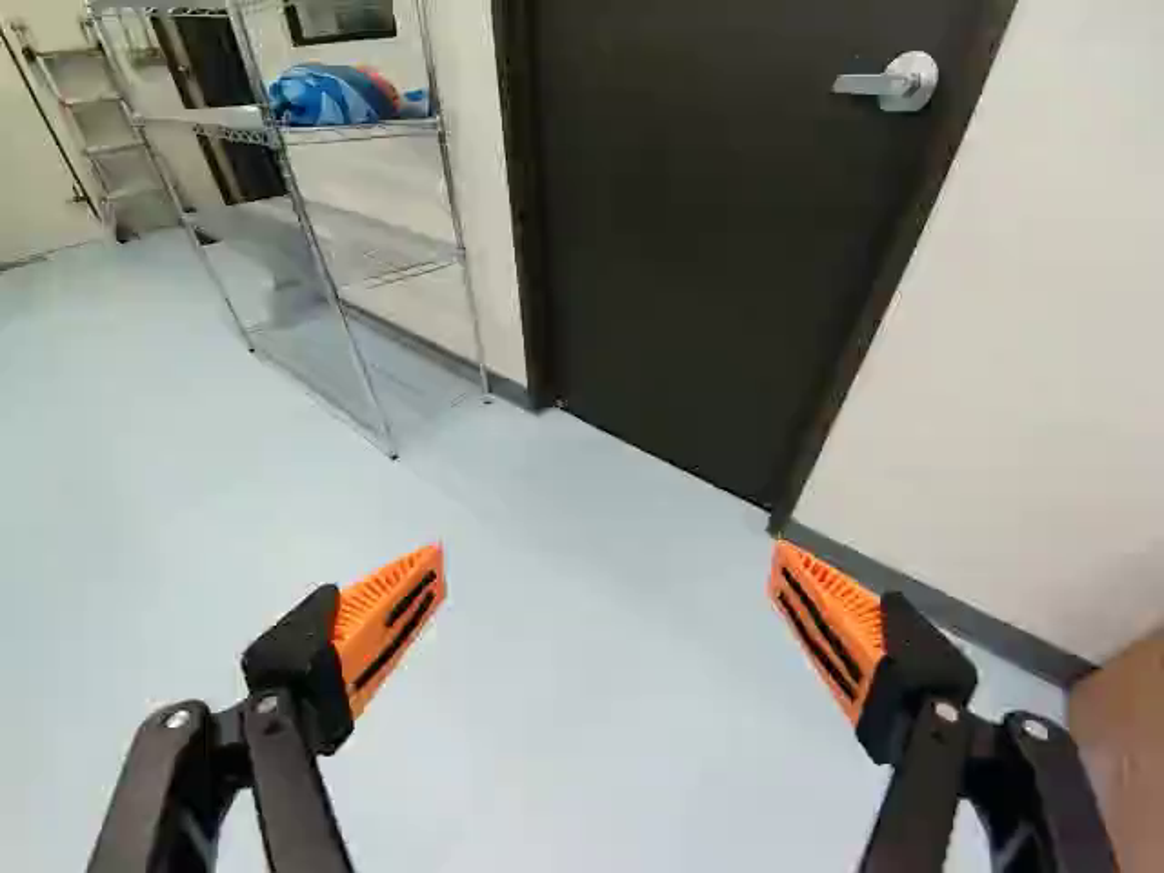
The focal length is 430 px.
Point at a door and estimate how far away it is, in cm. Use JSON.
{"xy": [710, 239], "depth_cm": 95.3}
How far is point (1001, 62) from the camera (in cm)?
53.0
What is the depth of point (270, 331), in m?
2.060
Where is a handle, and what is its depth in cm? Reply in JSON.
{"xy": [901, 82], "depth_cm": 61.1}
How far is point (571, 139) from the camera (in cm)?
102.6
